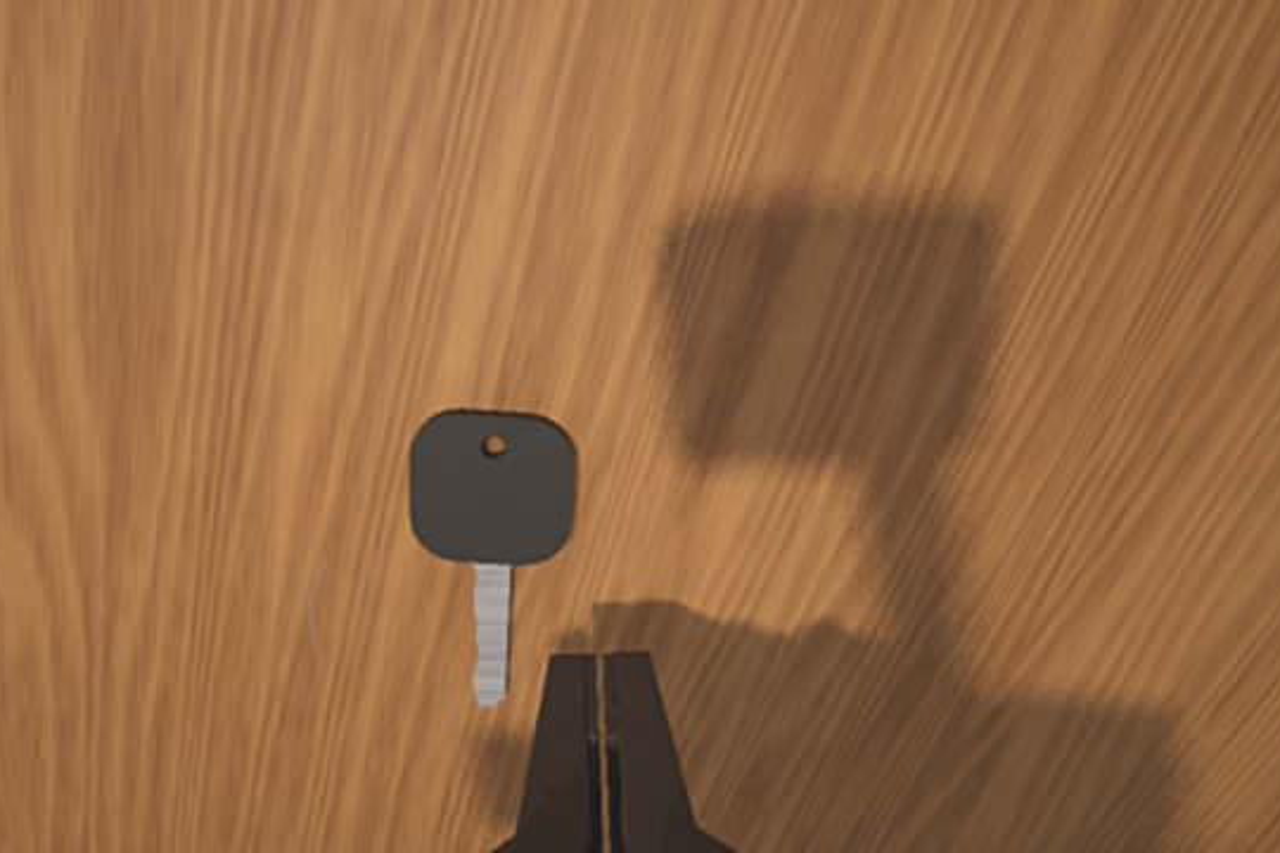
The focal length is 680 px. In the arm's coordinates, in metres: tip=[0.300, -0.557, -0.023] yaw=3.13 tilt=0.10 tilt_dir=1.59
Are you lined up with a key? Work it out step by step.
Key: pixel (491, 510)
Where the gripper would land: (597, 622)
Gap right in the image ≈ -0.017 m
Gap up in the image ≈ 0.026 m
Image right, in the arm's axes = (cos(yaw), sin(yaw)) = (cos(3.13), sin(3.13)) = (-1.000, 0.012)
Image up, in the arm's axes = (-sin(yaw), cos(yaw)) = (-0.012, -1.000)
Move = gap right × image right + gap up × image up = -0.017 × (-1.000, 0.012) + 0.026 × (-0.012, -1.000) = (0.017, -0.026) m
Goal = tip + move = (0.300, -0.557) + (0.017, -0.026) = (0.317, -0.583) m
Distance to move = √(0.017² + (-0.026)²) = 0.031 m
Lined up (within 0.02 m)? 0.031 ≥ 0.02, so no
